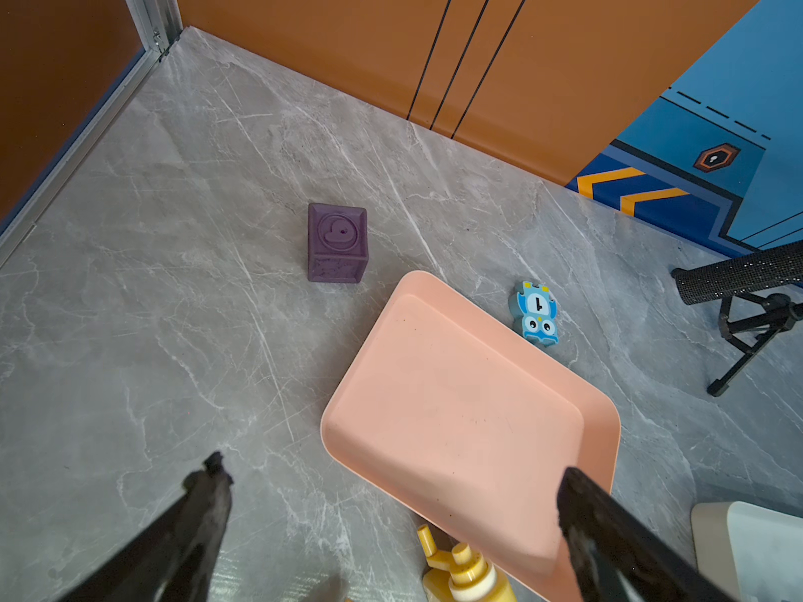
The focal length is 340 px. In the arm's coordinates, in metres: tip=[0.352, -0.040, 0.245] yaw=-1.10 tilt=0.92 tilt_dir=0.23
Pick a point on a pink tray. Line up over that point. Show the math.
Pink tray: pixel (459, 419)
Spot straight below the gripper: (321, 467)
Offset right in the picture ≈ 0.134 m
Offset up in the picture ≈ 0.040 m
Picture right, in the arm's axes = (cos(yaw), sin(yaw)) = (cos(-1.10), sin(-1.10)) = (0.454, -0.891)
Picture up, in the arm's axes = (-sin(yaw), cos(yaw)) = (0.891, 0.454)
Move = offset right × picture right + offset up × picture up = 0.134 × (0.454, -0.891) + 0.040 × (0.891, 0.454) = (0.096, -0.101) m
Goal = tip + move = (0.352, -0.040) + (0.096, -0.101) = (0.448, -0.141) m
Length of the move = √(0.096² + (-0.101)²) = 0.139 m
Already lined up (within 0.02 m)? 0.139 ≥ 0.02, so no
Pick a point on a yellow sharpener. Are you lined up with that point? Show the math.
Yellow sharpener: pixel (463, 578)
Spot straight below the gripper: (321, 467)
Offset right in the picture ≈ 0.094 m
Offset up in the picture ≈ -0.065 m
Picture right, in the arm's axes = (cos(yaw), sin(yaw)) = (cos(-1.10), sin(-1.10)) = (0.454, -0.891)
Picture up, in the arm's axes = (-sin(yaw), cos(yaw)) = (0.891, 0.454)
Move = offset right × picture right + offset up × picture up = 0.094 × (0.454, -0.891) + (-0.065) × (0.891, 0.454) = (-0.015, -0.113) m
Goal = tip + move = (0.352, -0.040) + (-0.015, -0.113) = (0.337, -0.153) m
Length of the move = √((-0.015)² + (-0.113)²) = 0.114 m
Lined up (within 0.02 m)? 0.114 ≥ 0.02, so no
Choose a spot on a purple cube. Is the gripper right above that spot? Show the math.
Purple cube: pixel (336, 224)
Spot straight below the gripper: (321, 467)
Offset right in the picture ≈ -0.009 m (measured in the arm's xy plane; from this camera angle, the point appears right of the landing spot)
Offset up in the picture ≈ 0.196 m
Picture right, in the arm's axes = (cos(yaw), sin(yaw)) = (cos(-1.10), sin(-1.10)) = (0.454, -0.891)
Picture up, in the arm's axes = (-sin(yaw), cos(yaw)) = (0.891, 0.454)
Move = offset right × picture right + offset up × picture up = -0.009 × (0.454, -0.891) + 0.196 × (0.891, 0.454) = (0.171, 0.097) m
Goal = tip + move = (0.352, -0.040) + (0.171, 0.097) = (0.523, 0.057) m
Length of the move = √(0.171² + 0.097²) = 0.197 m
Lined up (within 0.02 m)? 0.197 ≥ 0.02, so no
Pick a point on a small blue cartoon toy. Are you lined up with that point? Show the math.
Small blue cartoon toy: pixel (530, 304)
Spot straight below the gripper: (321, 467)
Offset right in the picture ≈ 0.224 m
Offset up in the picture ≈ 0.159 m
Picture right, in the arm's axes = (cos(yaw), sin(yaw)) = (cos(-1.10), sin(-1.10)) = (0.454, -0.891)
Picture up, in the arm's axes = (-sin(yaw), cos(yaw)) = (0.891, 0.454)
Move = offset right × picture right + offset up × picture up = 0.224 × (0.454, -0.891) + 0.159 × (0.891, 0.454) = (0.243, -0.127) m
Goal = tip + move = (0.352, -0.040) + (0.243, -0.127) = (0.595, -0.167) m
Length of the move = √(0.243² + (-0.127)²) = 0.274 m
Lined up (within 0.02 m)? 0.274 ≥ 0.02, so no
